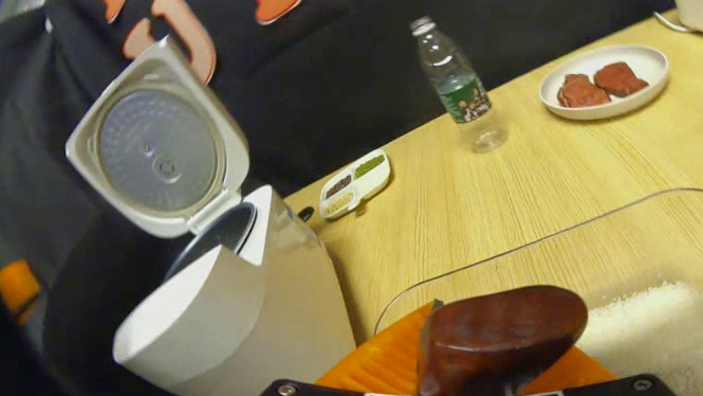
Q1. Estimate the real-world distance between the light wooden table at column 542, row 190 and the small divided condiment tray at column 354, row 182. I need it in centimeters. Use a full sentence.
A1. The estimated distance from the small divided condiment tray at column 354, row 182 to the light wooden table at column 542, row 190 is 37.5 centimeters.

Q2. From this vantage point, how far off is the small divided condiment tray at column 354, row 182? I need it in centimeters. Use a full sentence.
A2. The depth of the small divided condiment tray at column 354, row 182 is 64.2 centimeters.

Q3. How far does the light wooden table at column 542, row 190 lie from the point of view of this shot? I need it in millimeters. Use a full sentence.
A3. In this image, the depth of the light wooden table at column 542, row 190 is roughly 325 millimeters.

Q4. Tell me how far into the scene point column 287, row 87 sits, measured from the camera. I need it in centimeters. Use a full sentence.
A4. Measured from the camera, point column 287, row 87 is 70.4 centimeters away.

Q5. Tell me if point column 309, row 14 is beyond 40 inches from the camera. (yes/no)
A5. No.

